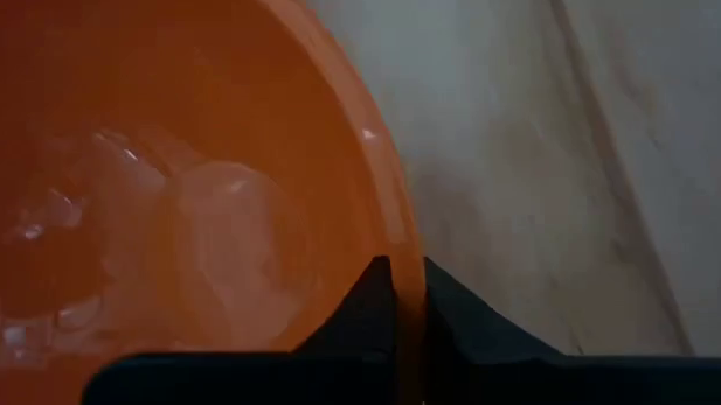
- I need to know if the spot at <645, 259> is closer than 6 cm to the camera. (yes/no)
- No.
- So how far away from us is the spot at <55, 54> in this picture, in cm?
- 14.2 cm.
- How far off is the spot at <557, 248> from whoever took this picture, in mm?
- 132 mm.
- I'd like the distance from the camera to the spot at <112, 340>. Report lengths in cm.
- 14.5 cm.
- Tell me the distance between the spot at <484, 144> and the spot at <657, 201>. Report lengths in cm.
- 6.0 cm.
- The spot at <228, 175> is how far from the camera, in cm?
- 14.8 cm.
